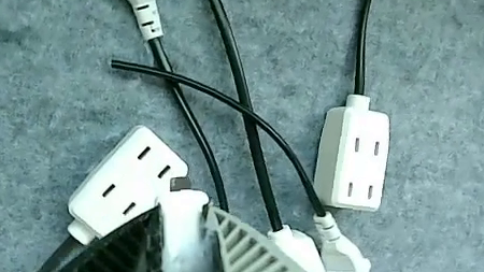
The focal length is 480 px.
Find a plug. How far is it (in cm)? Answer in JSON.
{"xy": [182, 245], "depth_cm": 12.5}
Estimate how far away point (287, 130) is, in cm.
24.9
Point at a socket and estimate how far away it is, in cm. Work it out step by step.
Pixel: (125, 177)
Endpoints: (74, 236), (166, 145)
Apparent size = sqrt((166 - 74)**2 + (236 - 145)**2) = 129 px
Actual size ~ 5.7 cm
Depth = focal length * actual size / apparent size = 480 * 5.7 / 129 = 21.2 cm
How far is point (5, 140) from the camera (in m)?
0.210
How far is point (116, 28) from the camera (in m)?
0.218
